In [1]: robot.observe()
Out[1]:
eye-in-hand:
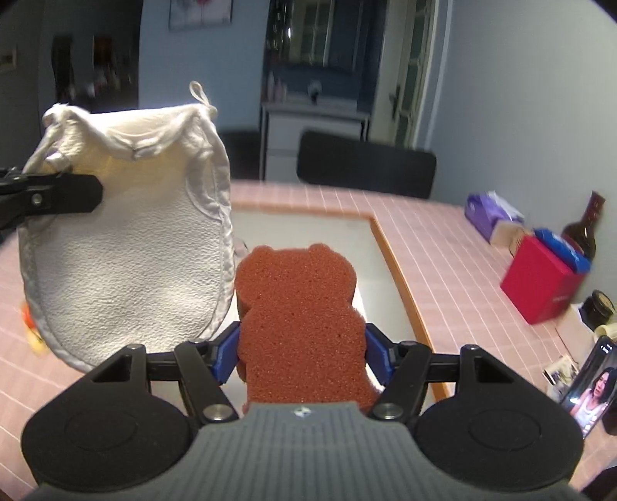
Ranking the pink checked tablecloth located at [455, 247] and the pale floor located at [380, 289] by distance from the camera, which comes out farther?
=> The pink checked tablecloth is the farther one.
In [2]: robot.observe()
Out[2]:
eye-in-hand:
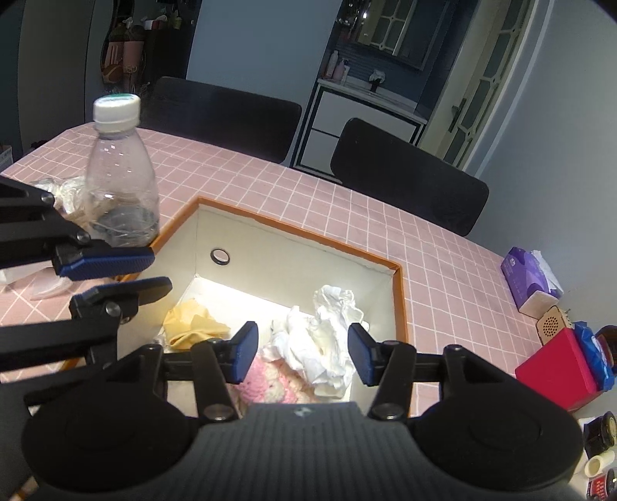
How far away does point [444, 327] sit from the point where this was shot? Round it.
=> 38 cm, roughly.
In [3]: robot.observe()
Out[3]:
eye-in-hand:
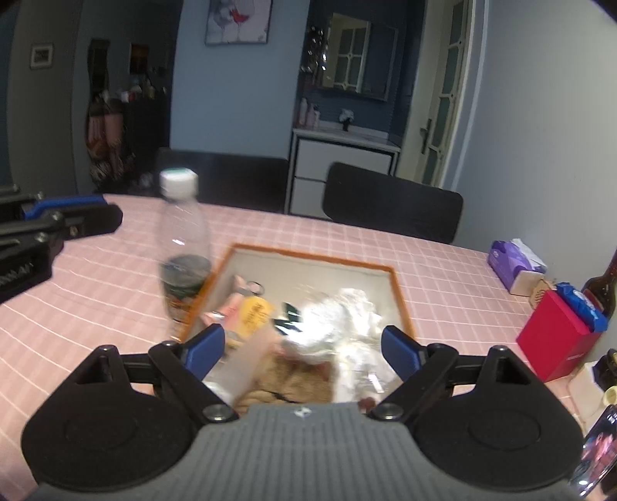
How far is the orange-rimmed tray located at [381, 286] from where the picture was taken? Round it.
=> The depth is 37 cm.
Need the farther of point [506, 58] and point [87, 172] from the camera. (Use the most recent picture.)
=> My answer is point [87, 172].
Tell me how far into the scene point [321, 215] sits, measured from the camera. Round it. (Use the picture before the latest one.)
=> 49 cm.
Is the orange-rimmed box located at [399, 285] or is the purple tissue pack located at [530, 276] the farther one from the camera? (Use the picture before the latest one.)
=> That's the purple tissue pack.
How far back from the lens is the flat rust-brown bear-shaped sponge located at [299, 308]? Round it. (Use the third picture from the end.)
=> Depth: 14 cm.
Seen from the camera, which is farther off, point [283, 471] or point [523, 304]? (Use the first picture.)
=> Point [523, 304] is further.
